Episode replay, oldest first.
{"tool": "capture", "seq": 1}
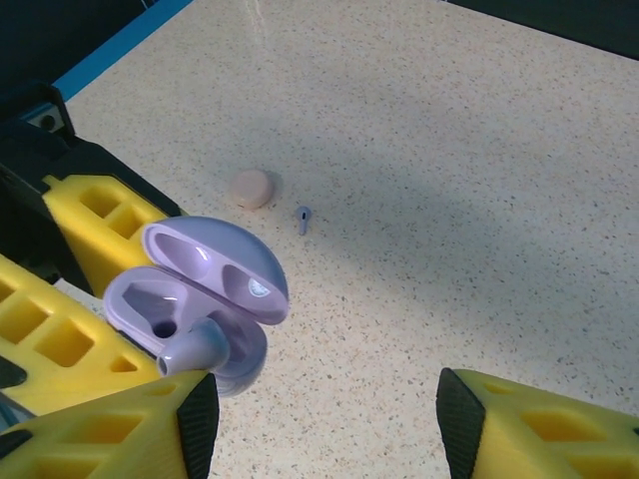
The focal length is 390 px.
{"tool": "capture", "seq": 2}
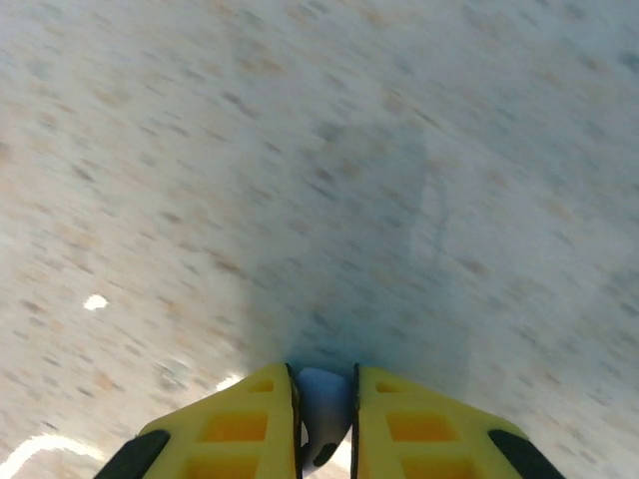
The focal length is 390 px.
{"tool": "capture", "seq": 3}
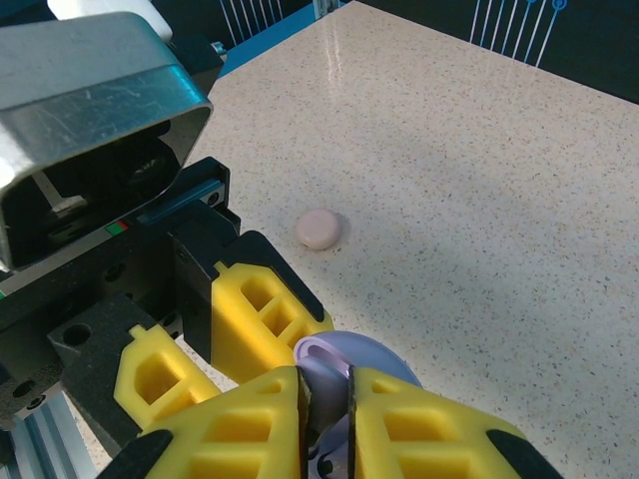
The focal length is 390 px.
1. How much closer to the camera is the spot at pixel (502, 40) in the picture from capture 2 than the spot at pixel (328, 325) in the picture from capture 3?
0.052 metres
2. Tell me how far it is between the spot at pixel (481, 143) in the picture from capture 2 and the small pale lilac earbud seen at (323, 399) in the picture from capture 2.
0.065 metres
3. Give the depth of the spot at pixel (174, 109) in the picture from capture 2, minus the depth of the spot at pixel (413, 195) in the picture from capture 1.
-0.338 metres
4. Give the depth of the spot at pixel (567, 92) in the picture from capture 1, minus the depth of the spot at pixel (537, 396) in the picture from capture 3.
0.145 metres
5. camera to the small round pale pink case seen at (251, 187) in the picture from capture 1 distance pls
0.437 metres
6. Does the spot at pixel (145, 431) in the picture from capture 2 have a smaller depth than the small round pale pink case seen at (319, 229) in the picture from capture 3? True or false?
true
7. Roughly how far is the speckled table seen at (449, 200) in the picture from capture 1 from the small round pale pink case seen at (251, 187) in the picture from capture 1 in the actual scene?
0.217 metres
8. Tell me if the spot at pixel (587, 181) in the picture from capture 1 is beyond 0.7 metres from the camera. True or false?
false
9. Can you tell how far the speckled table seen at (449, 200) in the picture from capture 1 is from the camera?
0.416 metres
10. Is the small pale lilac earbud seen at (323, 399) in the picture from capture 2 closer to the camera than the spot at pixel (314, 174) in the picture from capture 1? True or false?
true
